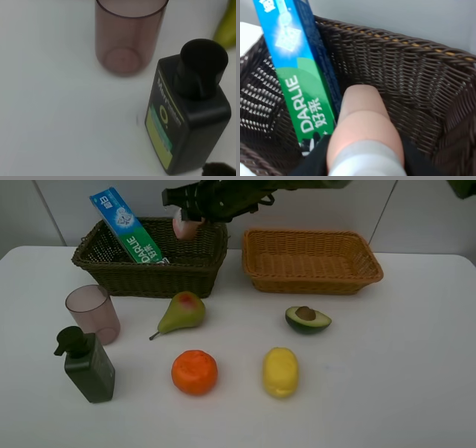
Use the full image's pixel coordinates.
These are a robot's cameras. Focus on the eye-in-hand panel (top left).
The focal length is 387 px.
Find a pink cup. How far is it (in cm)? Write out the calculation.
Pixel: (130, 22)
Endpoints: (95, 13), (159, 31)
Size in pixels = √((159 − 95)² + (31 − 13)²) = 66 px
Actual size ≈ 6.1 cm
Depth = focal length × actual size ÷ size in pixels = 387 × 6.1 ÷ 66 = 35.8 cm
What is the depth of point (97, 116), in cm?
38.7
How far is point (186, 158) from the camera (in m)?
0.314
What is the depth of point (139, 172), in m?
0.354
